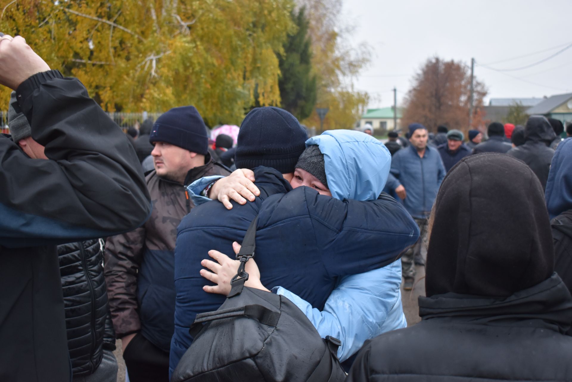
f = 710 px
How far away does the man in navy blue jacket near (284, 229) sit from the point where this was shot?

~7.8 feet

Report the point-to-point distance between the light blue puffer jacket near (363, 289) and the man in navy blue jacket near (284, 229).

~1.1 feet

